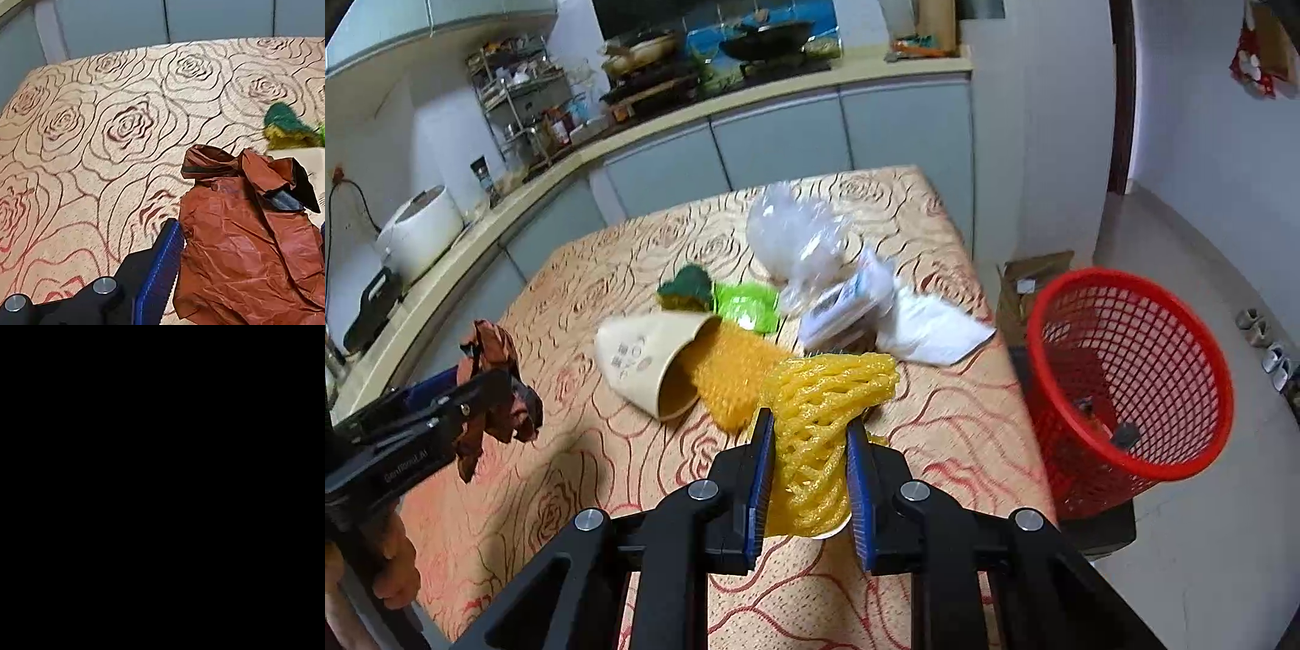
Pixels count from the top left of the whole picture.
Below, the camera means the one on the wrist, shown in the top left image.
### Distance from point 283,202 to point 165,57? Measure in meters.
0.408 m.

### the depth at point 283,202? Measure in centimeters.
10.0 cm.

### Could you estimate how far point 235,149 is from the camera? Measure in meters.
0.300 m.

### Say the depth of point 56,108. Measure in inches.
16.6 in.

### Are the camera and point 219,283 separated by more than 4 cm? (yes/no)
Yes.

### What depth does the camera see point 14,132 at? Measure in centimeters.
40.1 cm.

